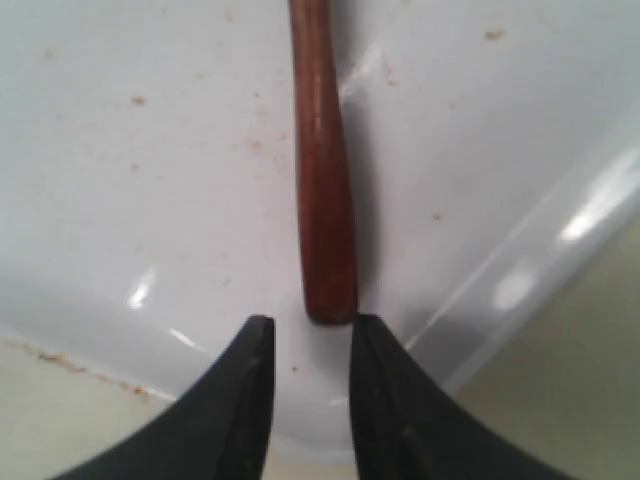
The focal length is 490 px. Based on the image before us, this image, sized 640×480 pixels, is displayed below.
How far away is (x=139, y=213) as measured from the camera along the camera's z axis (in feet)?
0.411

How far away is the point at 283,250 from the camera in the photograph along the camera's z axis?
0.442 feet

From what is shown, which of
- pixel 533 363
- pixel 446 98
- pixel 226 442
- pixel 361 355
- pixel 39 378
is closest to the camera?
pixel 226 442

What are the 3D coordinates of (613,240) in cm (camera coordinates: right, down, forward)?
(8.8, 0.6, 14.9)

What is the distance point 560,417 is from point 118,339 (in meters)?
0.154

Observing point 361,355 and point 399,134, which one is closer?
point 361,355

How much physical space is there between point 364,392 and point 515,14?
0.090 meters

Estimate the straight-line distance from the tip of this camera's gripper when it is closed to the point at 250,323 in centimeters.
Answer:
2.0

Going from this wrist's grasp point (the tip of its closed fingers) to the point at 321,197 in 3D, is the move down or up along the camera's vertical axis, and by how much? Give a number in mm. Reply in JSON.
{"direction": "up", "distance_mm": 37}

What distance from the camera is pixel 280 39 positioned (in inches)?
4.34

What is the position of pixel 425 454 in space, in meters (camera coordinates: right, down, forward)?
(0.014, 0.031, 0.065)

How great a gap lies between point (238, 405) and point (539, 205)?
0.100m

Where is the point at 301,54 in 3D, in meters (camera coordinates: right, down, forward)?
(-0.004, -0.034, 0.102)

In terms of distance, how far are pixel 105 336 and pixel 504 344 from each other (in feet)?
0.401

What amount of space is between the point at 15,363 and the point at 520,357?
0.509 ft

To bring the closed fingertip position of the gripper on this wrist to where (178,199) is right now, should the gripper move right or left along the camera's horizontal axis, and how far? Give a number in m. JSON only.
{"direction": "left", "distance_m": 0.035}

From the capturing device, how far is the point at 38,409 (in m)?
0.149

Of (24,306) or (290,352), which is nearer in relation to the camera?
(24,306)

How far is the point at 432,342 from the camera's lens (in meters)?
0.154

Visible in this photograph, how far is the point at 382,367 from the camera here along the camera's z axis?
0.090 meters

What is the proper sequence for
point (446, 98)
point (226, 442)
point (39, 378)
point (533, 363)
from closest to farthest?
1. point (226, 442)
2. point (446, 98)
3. point (39, 378)
4. point (533, 363)

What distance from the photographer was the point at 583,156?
131mm

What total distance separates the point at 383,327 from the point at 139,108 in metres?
0.074

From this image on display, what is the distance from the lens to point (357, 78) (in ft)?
0.382

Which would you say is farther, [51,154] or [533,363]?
[533,363]

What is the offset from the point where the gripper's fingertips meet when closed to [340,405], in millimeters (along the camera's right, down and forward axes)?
(8, 28, 39)

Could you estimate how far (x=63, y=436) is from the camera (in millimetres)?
155
